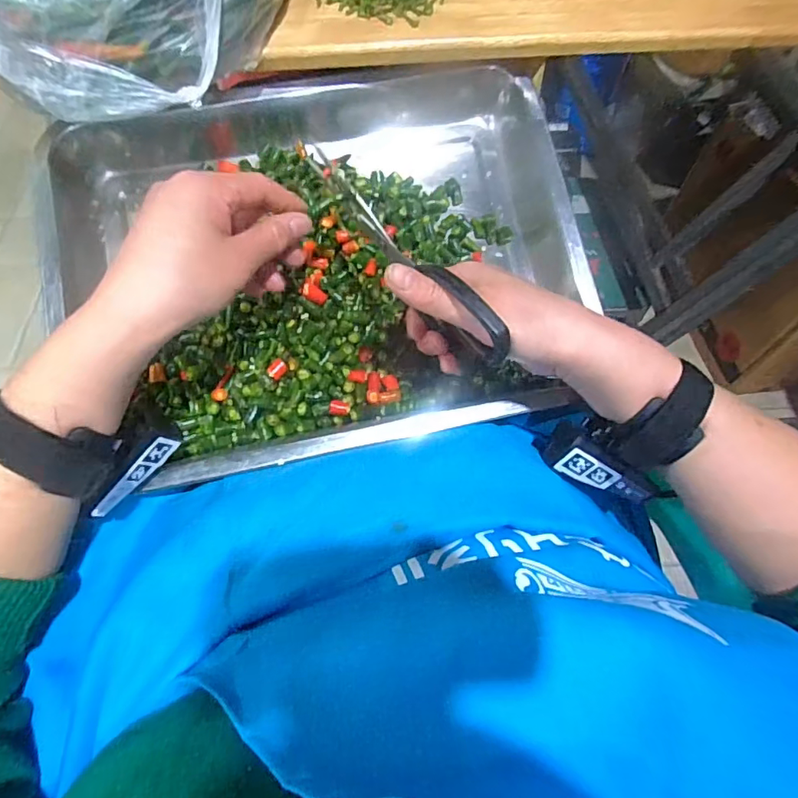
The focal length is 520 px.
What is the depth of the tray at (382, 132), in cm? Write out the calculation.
Endpoints: (47, 322), (573, 214)
Real size ≈ 42.0 cm
Size in pixels = √((573 − 47)² + (322 − 214)²) = 537 px
Distance from the camera = focal length × real size ÷ size in pixels = 520 × 42.0 ÷ 537 = 40.7 cm
